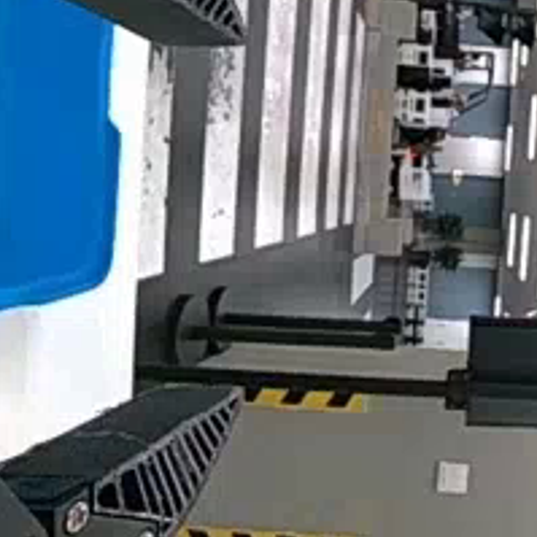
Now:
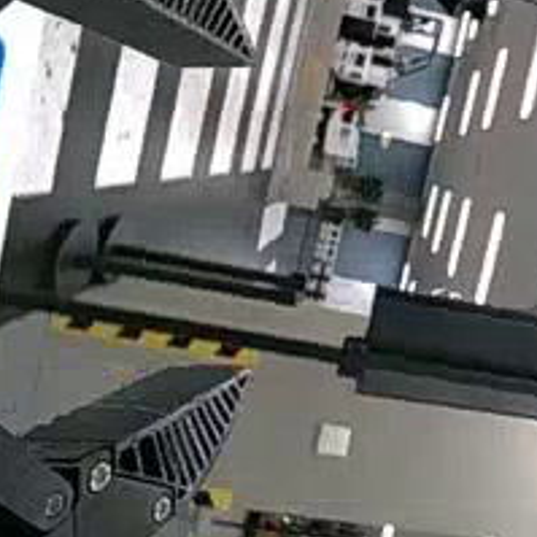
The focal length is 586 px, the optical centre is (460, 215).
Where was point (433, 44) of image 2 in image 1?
[487, 77]
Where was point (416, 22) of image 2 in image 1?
[468, 59]
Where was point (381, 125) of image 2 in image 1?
[451, 164]
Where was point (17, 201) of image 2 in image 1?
[139, 285]
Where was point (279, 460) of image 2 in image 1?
[402, 503]
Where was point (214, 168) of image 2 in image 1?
[301, 230]
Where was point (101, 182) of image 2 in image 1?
[204, 257]
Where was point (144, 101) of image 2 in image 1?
[231, 178]
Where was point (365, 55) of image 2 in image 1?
[424, 99]
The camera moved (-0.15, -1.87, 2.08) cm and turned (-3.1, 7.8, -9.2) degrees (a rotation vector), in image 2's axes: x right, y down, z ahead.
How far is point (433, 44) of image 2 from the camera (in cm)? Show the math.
Match in image 1: (487, 77)
Lens distortion: small
Corrected for the turn = (487, 77) rotated by (3.1, -7.8, 9.2) degrees = (432, 43)
Parallax in x = 432 − 433 = -1 px, too small to triangulate
Depth ≈ 937.4 cm
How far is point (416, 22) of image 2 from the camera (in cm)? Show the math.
Match in image 1: (468, 59)
Lens distortion: small
Corrected for the turn = (468, 59) rotated by (3.1, -7.8, 9.2) degrees = (416, 21)
Parallax in y = 21 − 22 = -1 px, too small to triangulate
Depth ≈ 931.9 cm
